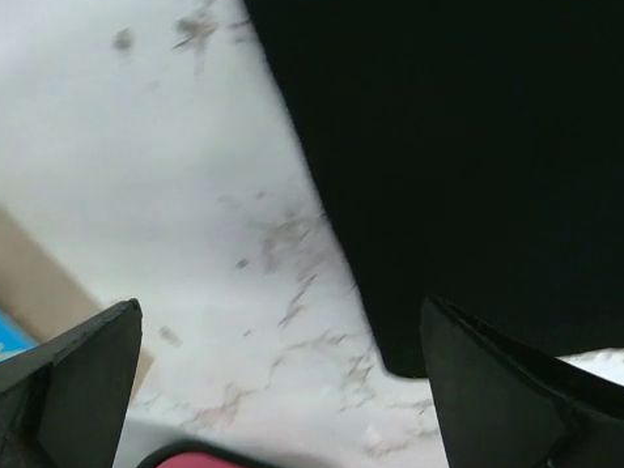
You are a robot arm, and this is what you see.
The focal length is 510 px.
From the viewpoint of this photo, the point at (232, 22) is 12.2 centimeters away.
From the viewpoint of this photo, the point at (90, 25) is 12.8 centimeters away.
From the viewpoint of this photo, the point at (279, 425) is 24.4 centimeters away.
From the viewpoint of this photo, the point at (62, 388) is 9.3 centimeters away.
From the viewpoint of this photo, the point at (347, 351) is 19.6 centimeters away.
From the viewpoint of this photo, the point at (268, 443) is 25.8 centimeters away.
The point at (207, 50) sits 12.8 centimeters from the camera.
The segment joining the point at (207, 50) and the point at (62, 388) has a length of 8.5 centimeters.
